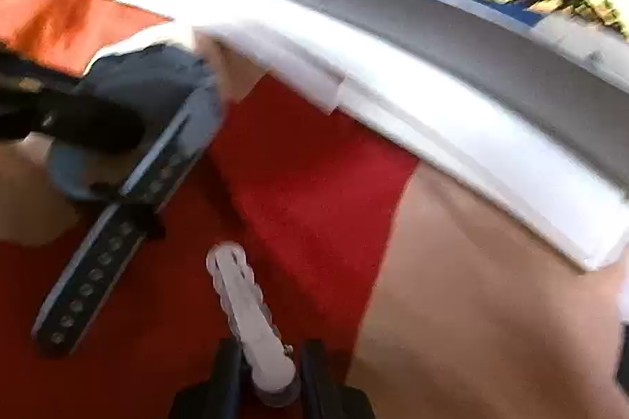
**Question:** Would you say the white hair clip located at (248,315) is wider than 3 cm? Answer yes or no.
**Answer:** no

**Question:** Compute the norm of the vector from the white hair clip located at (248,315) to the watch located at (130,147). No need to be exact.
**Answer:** 7 cm

